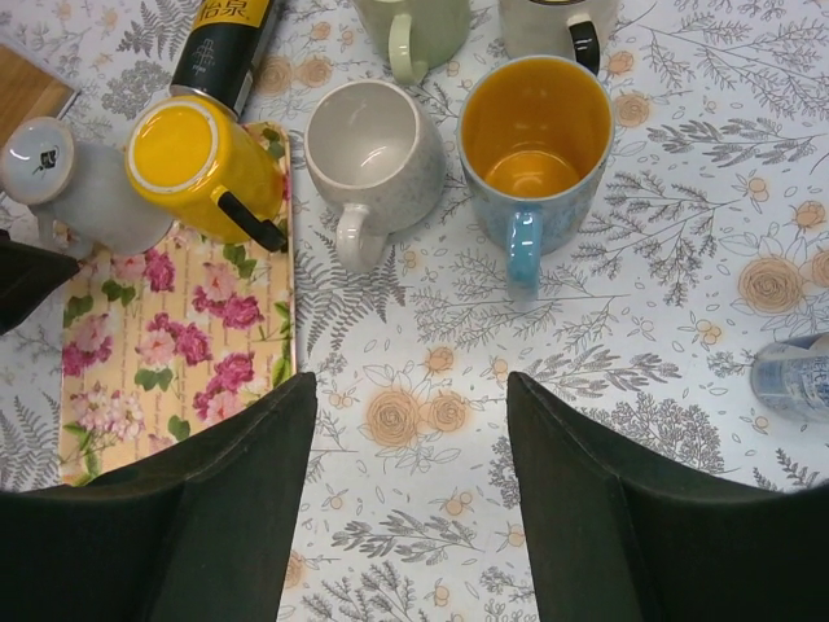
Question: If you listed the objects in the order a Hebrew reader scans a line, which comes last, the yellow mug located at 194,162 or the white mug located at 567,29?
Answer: the yellow mug

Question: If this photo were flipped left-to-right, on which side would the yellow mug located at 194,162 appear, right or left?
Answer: right

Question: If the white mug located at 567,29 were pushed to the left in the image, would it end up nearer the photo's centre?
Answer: yes

